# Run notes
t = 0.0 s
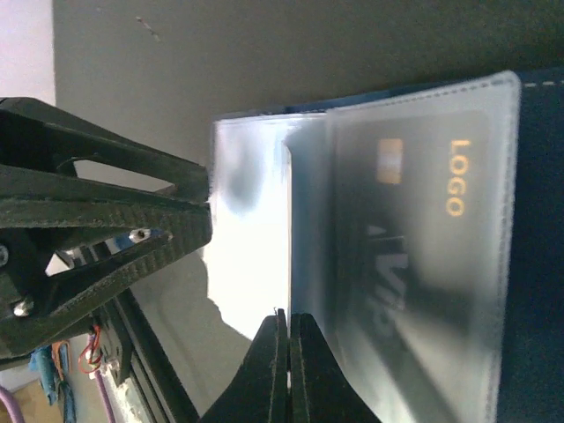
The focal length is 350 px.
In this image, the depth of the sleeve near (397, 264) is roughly 9.4 centimetres.
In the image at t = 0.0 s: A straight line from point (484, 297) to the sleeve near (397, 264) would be 2.2 centimetres long.
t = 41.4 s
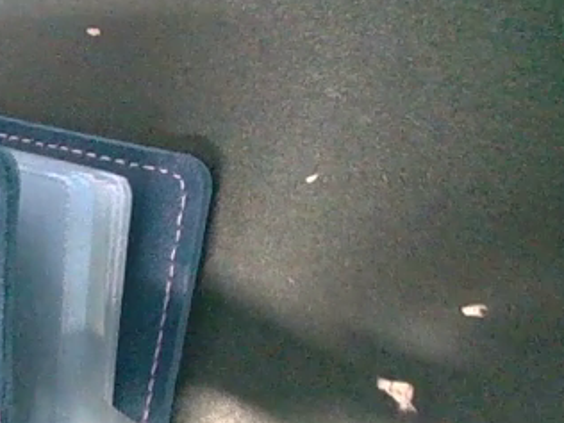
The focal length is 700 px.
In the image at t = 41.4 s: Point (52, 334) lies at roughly 10.7 centimetres from the camera.
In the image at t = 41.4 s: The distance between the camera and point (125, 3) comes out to 12.1 centimetres.
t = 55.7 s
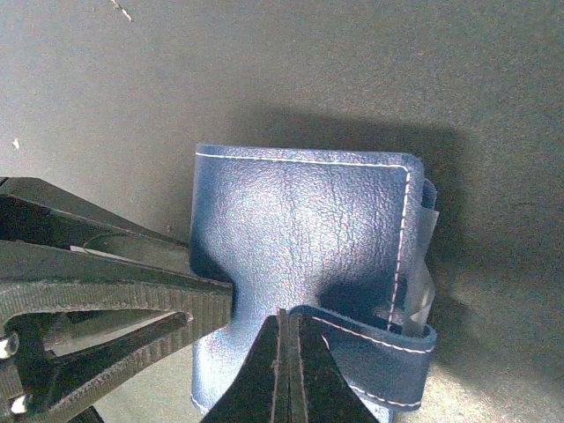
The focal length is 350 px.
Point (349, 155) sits 9.0 centimetres from the camera.
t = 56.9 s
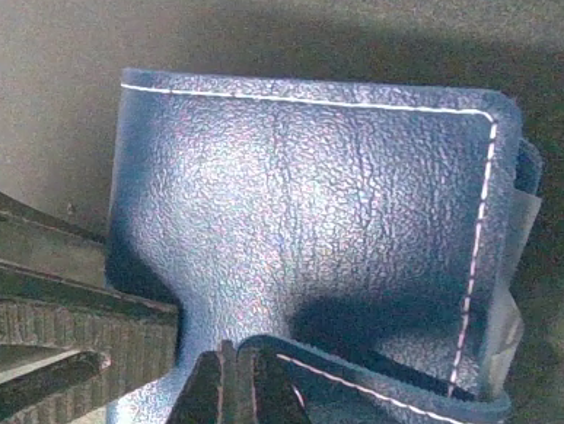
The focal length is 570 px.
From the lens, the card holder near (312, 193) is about 9.6 centimetres away.
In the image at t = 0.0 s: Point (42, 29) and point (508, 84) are 59.6 centimetres apart.
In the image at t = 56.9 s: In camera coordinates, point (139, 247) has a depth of 11.6 centimetres.
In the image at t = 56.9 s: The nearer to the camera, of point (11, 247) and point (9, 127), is point (11, 247).
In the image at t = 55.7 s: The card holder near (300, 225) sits 10.1 centimetres from the camera.
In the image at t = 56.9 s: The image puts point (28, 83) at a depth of 15.5 centimetres.
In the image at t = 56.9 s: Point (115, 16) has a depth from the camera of 13.7 centimetres.
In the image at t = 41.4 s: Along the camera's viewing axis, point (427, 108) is 10.6 centimetres out.
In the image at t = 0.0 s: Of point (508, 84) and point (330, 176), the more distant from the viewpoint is point (330, 176).
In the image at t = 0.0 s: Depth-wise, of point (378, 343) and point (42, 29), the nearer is point (378, 343).
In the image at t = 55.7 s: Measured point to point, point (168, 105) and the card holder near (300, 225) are 9.1 centimetres apart.
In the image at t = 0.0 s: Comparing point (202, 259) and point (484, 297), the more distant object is point (202, 259).
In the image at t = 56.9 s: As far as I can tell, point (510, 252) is 9.0 centimetres from the camera.
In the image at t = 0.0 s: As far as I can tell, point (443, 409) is 8.7 centimetres from the camera.
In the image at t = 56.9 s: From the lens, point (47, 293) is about 10.0 centimetres away.
